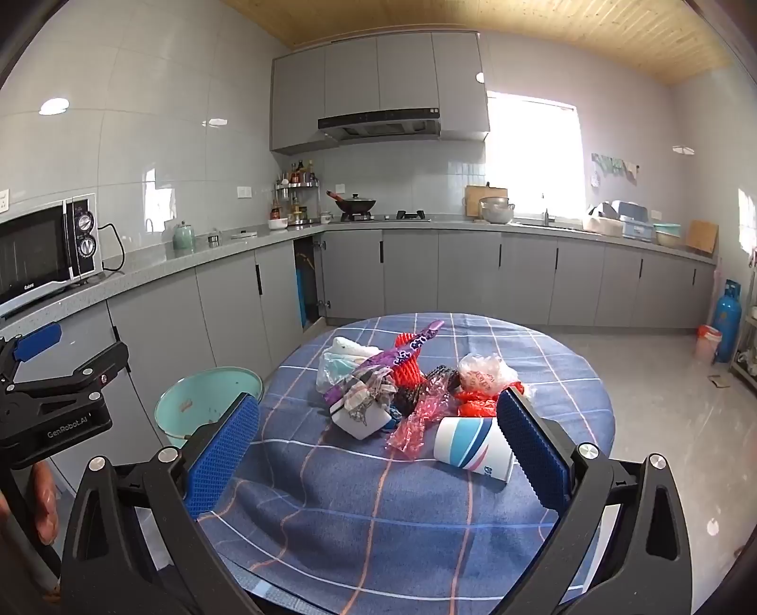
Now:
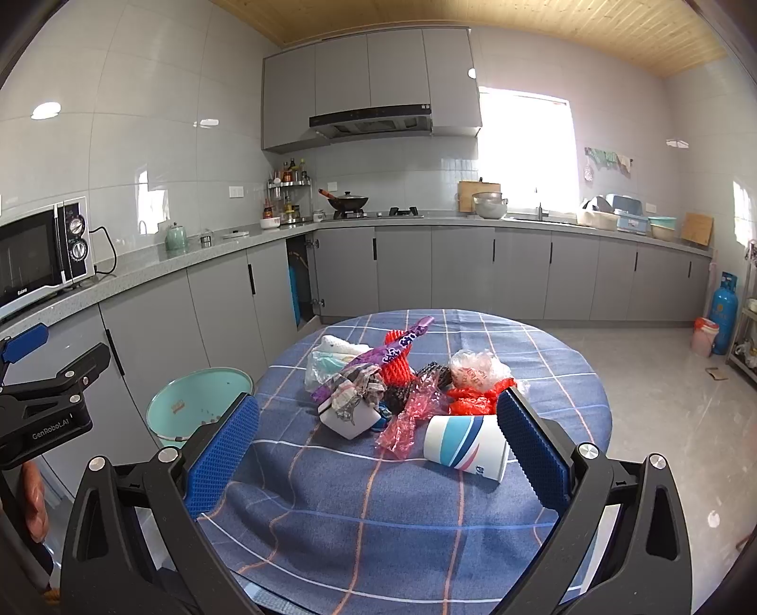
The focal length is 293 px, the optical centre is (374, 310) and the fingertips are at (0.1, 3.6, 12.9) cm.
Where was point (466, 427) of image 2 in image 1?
[475, 429]
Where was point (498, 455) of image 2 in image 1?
[506, 456]
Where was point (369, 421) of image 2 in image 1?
[380, 422]
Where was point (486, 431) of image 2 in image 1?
[494, 433]
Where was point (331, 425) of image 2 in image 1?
[343, 425]
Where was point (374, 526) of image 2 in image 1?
[385, 525]
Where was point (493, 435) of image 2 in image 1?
[501, 436]
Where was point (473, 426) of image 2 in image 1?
[482, 428]
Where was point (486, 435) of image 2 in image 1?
[494, 437]
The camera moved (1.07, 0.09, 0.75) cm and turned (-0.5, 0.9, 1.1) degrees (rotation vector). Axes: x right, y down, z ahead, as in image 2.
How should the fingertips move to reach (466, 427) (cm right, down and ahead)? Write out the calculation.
Same point in image 1: (475, 429)
Lens distortion: too large to triangulate
Estimated depth ≈ 26.4 cm
Right of the camera ≈ 9.1 cm
Down from the camera ≈ 11.6 cm
From the fingertips = (right, down, depth) − fingertips = (9.1, 11.6, 26.4) − (0.1, 3.6, 12.9) = (9.0, 8.0, 13.5) cm
Between the fingers? no
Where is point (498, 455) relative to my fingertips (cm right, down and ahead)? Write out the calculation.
Same point in image 1: (506, 456)
Lens distortion: too large to triangulate
Estimated depth ≈ 23.3 cm
Right of the camera ≈ 11.7 cm
Down from the camera ≈ 13.7 cm
From the fingertips = (right, down, depth) − fingertips = (11.7, 13.7, 23.3) − (0.1, 3.6, 12.9) = (11.6, 10.1, 10.4) cm
Between the fingers? no
